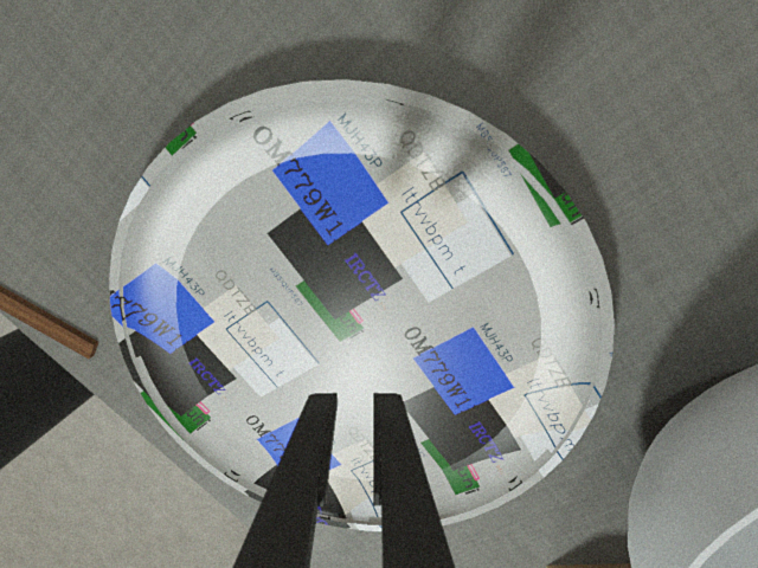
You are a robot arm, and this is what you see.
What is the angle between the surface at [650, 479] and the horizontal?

about 73 degrees

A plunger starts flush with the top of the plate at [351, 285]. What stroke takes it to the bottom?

about 0.5 in

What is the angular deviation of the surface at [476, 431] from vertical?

about 90 degrees

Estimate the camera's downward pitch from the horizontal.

about 67 degrees

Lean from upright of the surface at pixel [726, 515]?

about 1 degree

